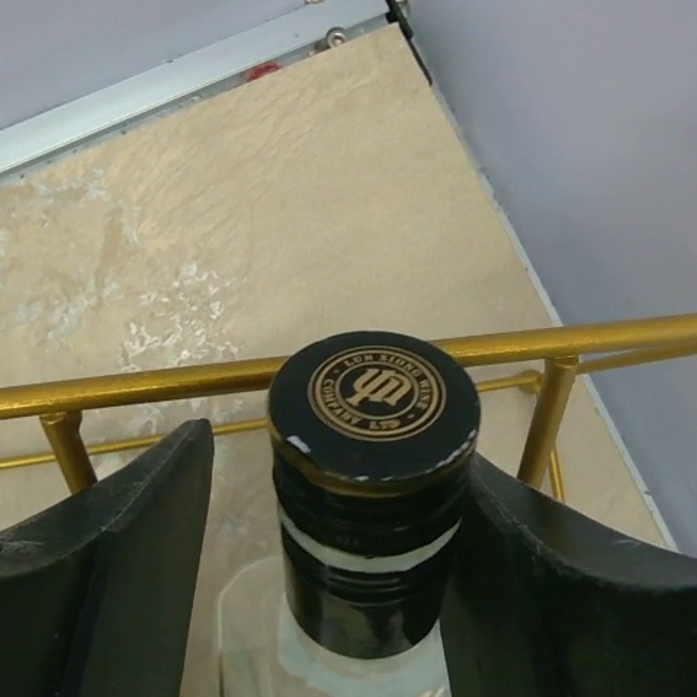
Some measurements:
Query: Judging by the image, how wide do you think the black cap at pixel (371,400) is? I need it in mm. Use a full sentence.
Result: The width across the black cap at pixel (371,400) works out to 28 mm.
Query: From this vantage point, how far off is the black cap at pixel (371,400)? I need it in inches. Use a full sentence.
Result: In this image, the depth of the black cap at pixel (371,400) is roughly 3.3 in.
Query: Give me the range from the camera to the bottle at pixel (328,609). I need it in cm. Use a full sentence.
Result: The bottle at pixel (328,609) sits 9.6 cm from the camera.
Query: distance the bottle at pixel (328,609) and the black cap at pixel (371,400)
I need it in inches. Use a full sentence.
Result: The bottle at pixel (328,609) and the black cap at pixel (371,400) sit about 1.4 in from each other.
